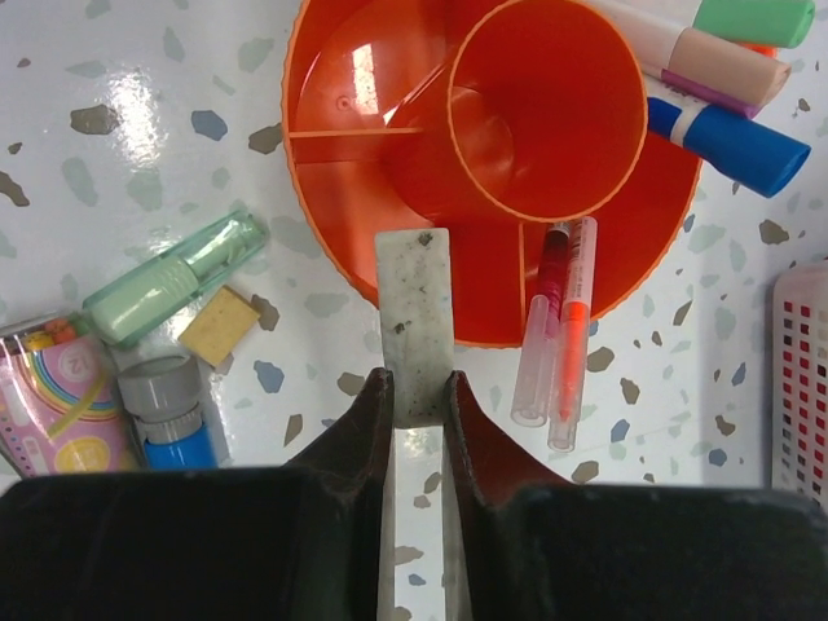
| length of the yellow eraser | 3 cm |
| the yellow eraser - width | 2 cm |
